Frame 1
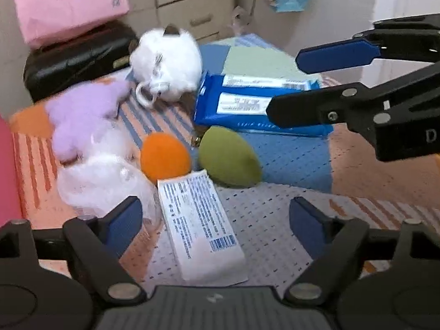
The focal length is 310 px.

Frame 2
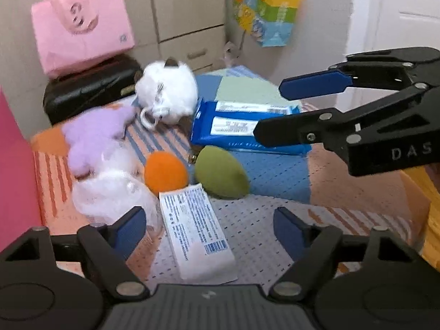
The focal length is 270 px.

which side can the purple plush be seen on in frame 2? left
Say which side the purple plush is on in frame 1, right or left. left
